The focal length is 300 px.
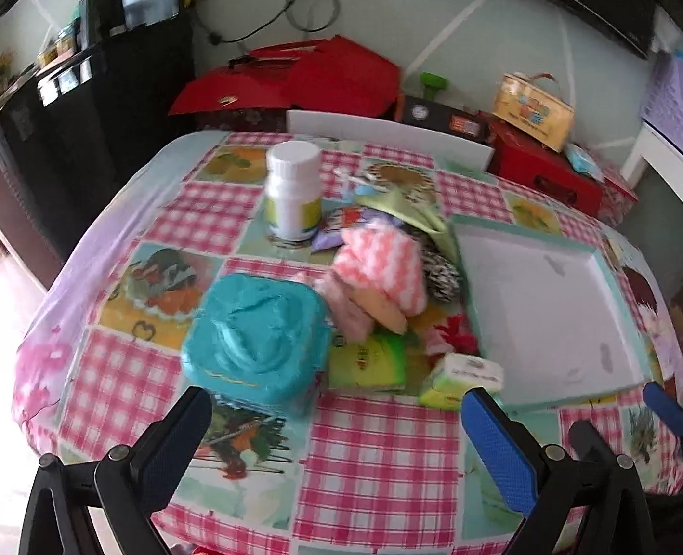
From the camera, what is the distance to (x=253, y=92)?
1.755 feet

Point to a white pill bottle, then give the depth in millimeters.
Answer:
[294,191], 275 millimeters

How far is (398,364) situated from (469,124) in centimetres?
50.2

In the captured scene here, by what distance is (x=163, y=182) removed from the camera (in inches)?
15.09

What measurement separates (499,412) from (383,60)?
0.79m

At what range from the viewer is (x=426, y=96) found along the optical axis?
66.8cm

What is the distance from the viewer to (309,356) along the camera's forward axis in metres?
0.16

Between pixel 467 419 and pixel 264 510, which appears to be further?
pixel 264 510

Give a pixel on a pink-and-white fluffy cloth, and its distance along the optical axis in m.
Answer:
(384, 268), 0.238 m

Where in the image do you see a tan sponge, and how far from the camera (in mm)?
[381, 308], 217 mm

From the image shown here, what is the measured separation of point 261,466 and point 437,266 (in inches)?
8.77

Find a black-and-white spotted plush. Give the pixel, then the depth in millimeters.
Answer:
(441, 274), 255 millimeters

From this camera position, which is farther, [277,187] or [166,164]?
[166,164]

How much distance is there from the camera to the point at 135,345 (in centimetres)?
22.6

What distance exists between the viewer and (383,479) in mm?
182

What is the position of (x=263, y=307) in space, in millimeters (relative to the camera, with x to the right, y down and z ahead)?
(-47, 17, 172)

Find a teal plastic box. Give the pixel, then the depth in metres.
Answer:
[256,342], 0.156 metres

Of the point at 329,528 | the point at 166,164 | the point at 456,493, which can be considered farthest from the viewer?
the point at 166,164

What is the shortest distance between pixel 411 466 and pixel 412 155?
46.3cm

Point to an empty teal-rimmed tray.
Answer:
(596, 258)

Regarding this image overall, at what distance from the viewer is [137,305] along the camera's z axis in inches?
9.84

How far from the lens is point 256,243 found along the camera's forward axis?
324 millimetres

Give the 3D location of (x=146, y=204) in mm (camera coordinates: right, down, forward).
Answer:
(-277, -113, 350)
